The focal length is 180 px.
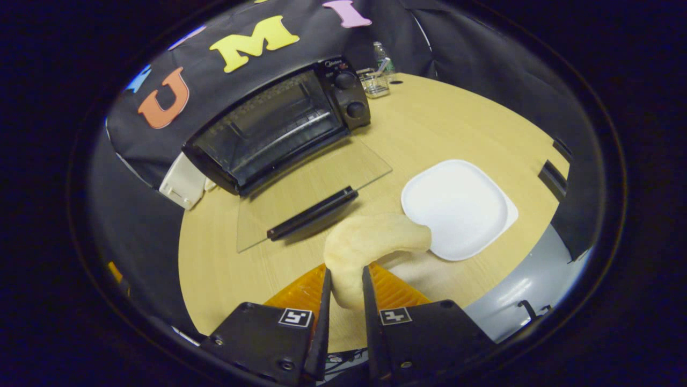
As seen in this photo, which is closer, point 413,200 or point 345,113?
point 413,200

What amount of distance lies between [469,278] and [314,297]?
6.97 inches

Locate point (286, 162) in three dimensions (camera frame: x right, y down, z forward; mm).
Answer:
(-121, -81, 337)

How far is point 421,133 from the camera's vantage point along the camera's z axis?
295mm

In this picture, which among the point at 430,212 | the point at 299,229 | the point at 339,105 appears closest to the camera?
the point at 430,212

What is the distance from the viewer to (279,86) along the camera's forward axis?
0.715 feet

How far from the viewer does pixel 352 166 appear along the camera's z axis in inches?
11.94

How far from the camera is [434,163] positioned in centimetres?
24.9

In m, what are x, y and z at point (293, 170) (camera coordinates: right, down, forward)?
(-0.110, -0.064, 0.353)

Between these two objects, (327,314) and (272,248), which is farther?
(272,248)

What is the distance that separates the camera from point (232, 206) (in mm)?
346

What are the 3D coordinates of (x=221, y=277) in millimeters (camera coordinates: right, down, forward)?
(-249, 184, 245)

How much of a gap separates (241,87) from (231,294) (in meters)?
0.42

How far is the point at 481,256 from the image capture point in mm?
148

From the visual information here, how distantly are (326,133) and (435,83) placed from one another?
469mm

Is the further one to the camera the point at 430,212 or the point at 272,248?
the point at 272,248

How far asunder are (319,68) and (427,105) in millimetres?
288

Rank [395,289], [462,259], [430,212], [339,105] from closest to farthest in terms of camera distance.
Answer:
[395,289] < [462,259] < [430,212] < [339,105]

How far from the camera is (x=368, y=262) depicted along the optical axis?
0.14 m

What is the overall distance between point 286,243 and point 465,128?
420mm

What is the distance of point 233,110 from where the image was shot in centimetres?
20.8

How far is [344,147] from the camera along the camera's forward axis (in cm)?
34.2

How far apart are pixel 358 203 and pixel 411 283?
14.9 centimetres
